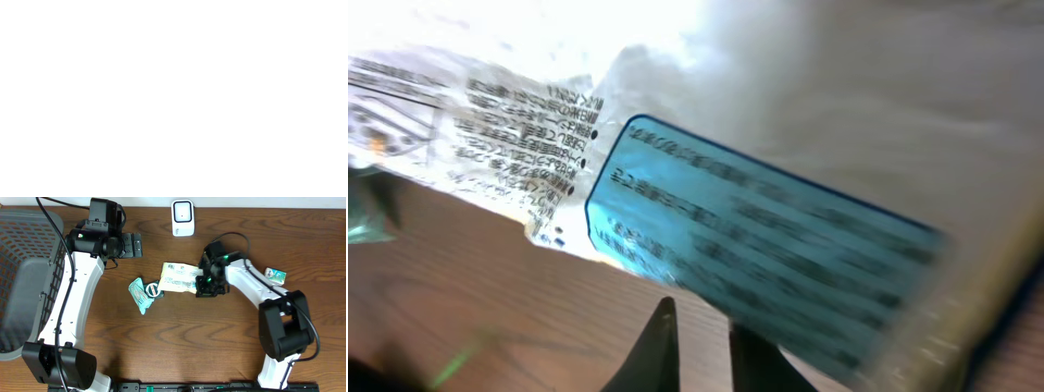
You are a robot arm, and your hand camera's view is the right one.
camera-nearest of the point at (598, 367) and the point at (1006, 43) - The point at (1006, 43)
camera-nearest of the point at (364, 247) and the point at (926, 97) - The point at (926, 97)
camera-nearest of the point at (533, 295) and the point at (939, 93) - The point at (939, 93)
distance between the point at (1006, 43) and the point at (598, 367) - 0.222 m
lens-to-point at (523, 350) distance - 0.229 m
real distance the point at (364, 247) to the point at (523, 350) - 0.138 m
